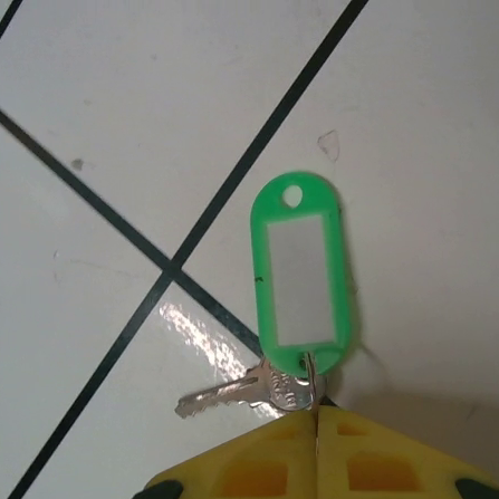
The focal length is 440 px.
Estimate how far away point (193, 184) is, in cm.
11.7
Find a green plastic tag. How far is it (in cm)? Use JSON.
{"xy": [296, 222], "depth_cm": 10.8}
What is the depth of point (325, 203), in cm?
10.6
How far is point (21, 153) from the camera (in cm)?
13.5
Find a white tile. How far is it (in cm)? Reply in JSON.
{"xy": [149, 95], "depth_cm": 12.3}
